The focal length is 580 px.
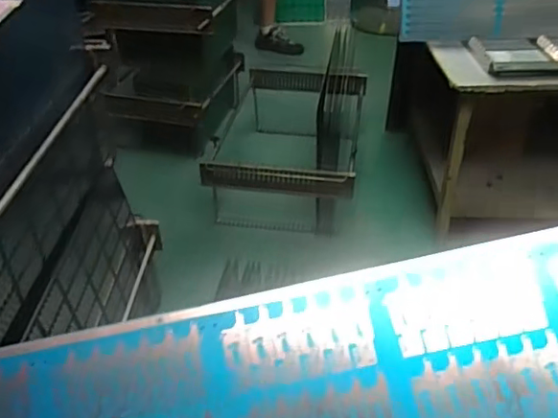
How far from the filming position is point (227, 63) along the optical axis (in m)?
2.130

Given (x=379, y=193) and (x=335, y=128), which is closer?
(x=335, y=128)

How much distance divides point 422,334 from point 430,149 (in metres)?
1.499

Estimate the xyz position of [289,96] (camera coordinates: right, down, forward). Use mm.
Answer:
(35, -395, 2026)

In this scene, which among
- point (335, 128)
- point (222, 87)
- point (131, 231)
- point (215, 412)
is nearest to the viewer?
point (215, 412)

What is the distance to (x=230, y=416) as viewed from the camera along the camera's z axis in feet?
0.957

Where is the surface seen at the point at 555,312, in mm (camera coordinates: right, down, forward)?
(143, 53, 298)

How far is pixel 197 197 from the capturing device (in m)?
1.641

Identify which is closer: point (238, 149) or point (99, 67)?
point (99, 67)

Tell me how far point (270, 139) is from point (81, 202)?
43.27 inches

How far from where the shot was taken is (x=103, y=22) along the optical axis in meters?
1.791

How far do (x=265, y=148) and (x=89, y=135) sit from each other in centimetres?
106.2

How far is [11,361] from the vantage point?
303 mm

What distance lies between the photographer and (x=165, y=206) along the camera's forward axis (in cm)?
163.4

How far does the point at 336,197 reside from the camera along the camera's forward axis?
1.526m

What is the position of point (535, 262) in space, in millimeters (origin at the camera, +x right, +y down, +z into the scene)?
(136, 28, 306)

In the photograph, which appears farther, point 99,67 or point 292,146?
point 292,146

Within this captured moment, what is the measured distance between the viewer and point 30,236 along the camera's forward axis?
2.859 ft

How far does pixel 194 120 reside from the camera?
6.142ft

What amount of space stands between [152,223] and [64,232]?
0.339m

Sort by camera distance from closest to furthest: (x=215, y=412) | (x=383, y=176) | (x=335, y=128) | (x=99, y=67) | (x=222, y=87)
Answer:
(x=215, y=412)
(x=99, y=67)
(x=335, y=128)
(x=383, y=176)
(x=222, y=87)

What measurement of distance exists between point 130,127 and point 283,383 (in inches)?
78.75

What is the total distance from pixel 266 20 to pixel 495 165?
5.146ft
